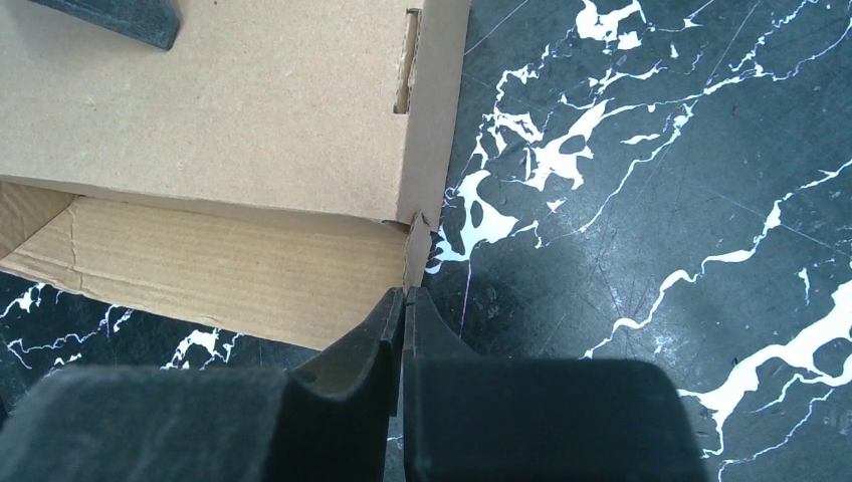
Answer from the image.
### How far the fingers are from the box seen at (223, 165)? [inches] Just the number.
2.8

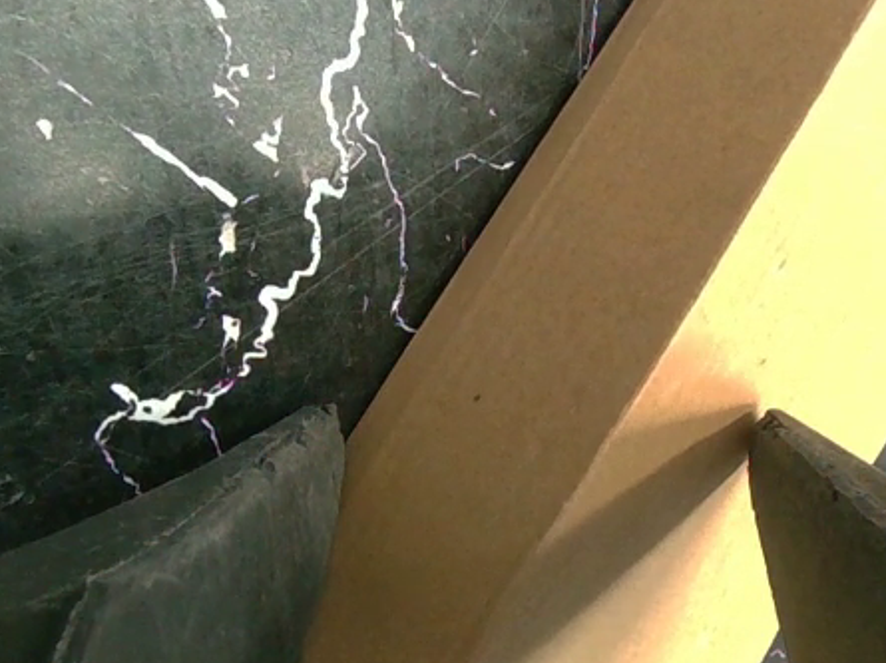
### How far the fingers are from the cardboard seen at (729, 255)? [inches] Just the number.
1.8

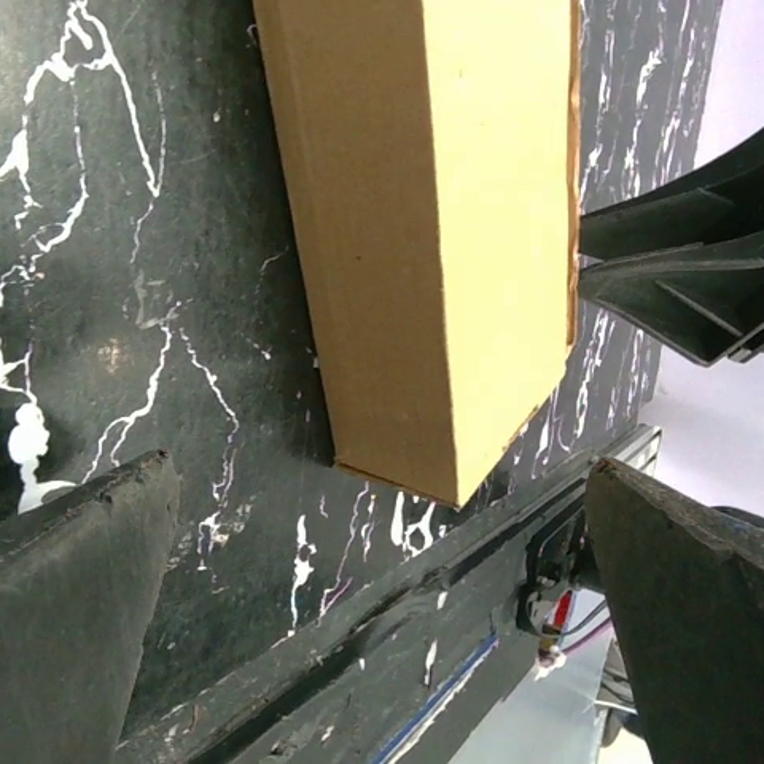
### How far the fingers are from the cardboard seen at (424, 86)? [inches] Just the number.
3.4

